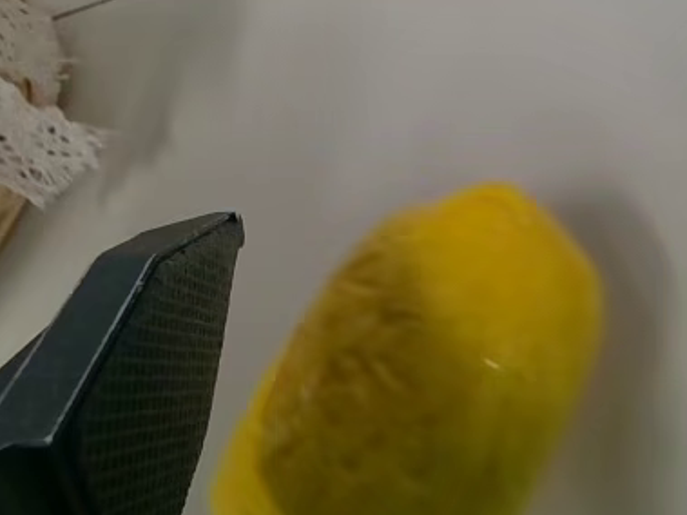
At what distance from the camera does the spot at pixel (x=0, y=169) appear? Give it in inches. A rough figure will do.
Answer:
8 in.
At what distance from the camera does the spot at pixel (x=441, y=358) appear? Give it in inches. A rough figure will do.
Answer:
4 in.
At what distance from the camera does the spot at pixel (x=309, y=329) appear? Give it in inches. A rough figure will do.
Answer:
4 in.
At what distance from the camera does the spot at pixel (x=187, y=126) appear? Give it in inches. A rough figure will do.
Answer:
9 in.
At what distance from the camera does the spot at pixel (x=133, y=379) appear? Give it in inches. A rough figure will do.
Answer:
3 in.
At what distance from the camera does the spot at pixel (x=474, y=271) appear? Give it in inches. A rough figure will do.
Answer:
4 in.
